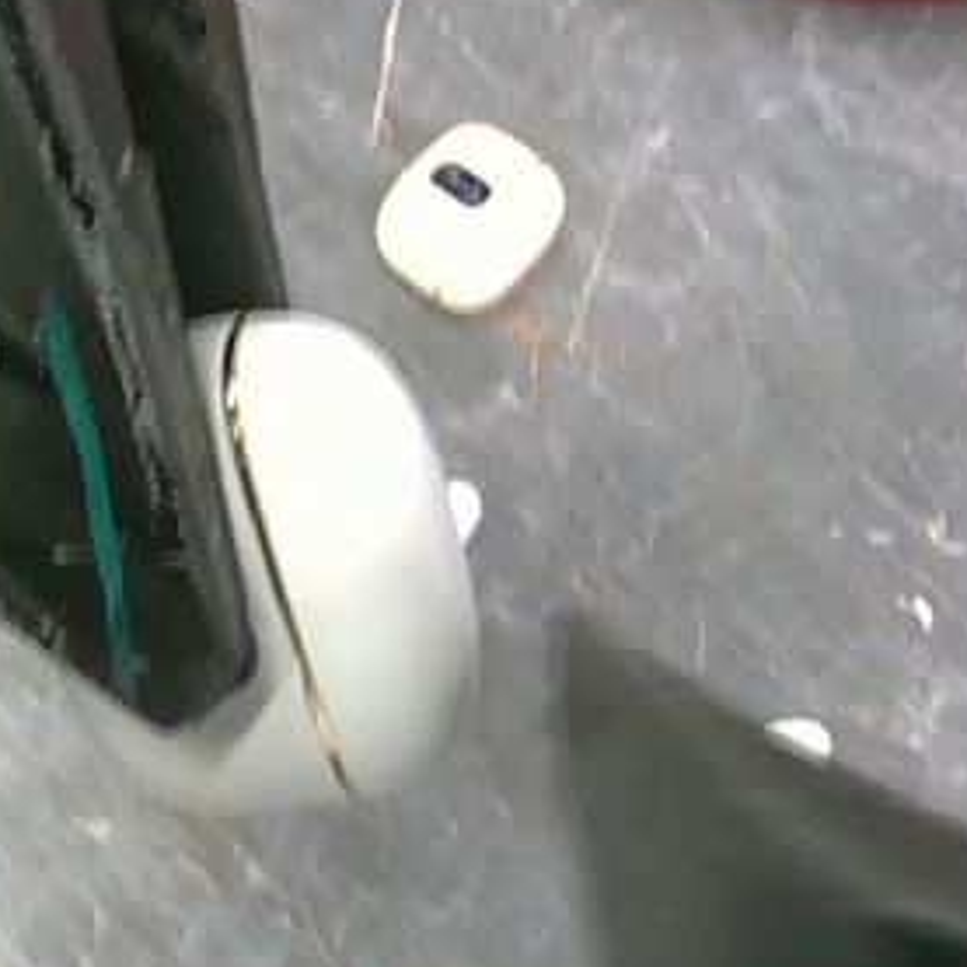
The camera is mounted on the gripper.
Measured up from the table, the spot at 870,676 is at 0.0 inches.
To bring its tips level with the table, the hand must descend 8.4 inches.
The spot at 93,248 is 10.4 inches above the table.
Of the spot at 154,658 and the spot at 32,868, the spot at 154,658 is higher.
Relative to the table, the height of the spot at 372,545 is 9.4 inches.
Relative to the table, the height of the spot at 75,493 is 9.7 inches.
